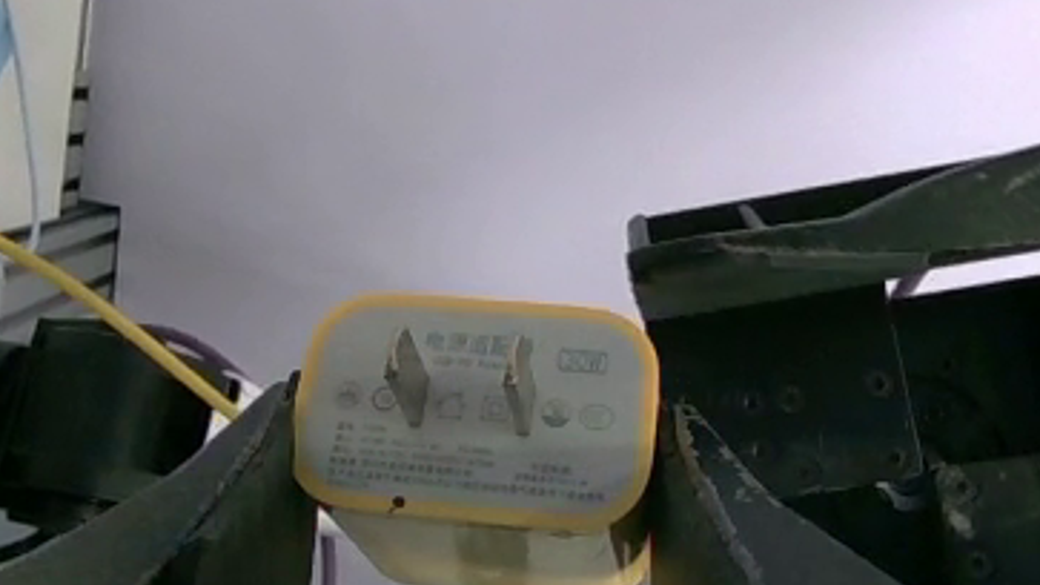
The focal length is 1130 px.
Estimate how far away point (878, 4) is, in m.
0.729
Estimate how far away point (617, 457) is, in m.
0.124
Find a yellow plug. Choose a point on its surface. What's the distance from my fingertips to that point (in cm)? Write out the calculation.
Where the fingertips would meet: at (492, 419), depth ≈ 14.9 cm
Yellow plug: at (474, 437), depth ≈ 12.6 cm
Ahead = object depth − fingertip depth = 12.6 − 14.9 = -2.3 cm
Right of the fingertips ≈ -0.1 cm
Down from the fingertips ≈ -0.1 cm
Distance = √(ahead² + right² + down²) = √((-2.3)² + (-0.1)² + (-0.1)²) = 2.3 cm
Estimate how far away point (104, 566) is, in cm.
8.7
